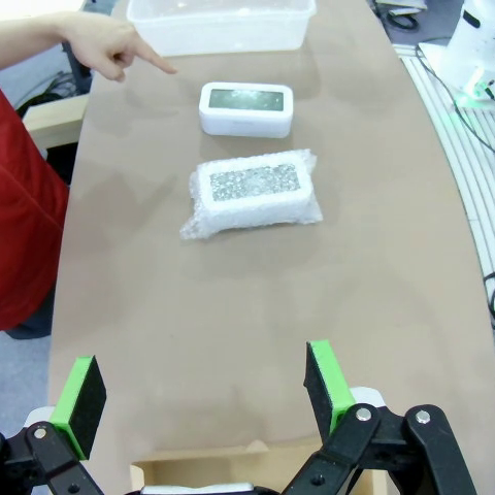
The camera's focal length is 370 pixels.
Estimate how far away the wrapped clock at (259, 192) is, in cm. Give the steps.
Physical span ~ 14.9 cm
Endpoints: (194, 201), (312, 185)
Span in pixels = sqrt((312 - 194)**2 + (201 - 185)**2) = 119 px
Distance = focal length * physical span / span in pixels = 370 * 14.9 / 119 = 46.3 cm
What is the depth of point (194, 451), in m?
0.387
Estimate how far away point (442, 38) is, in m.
1.782
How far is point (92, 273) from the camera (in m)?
0.489
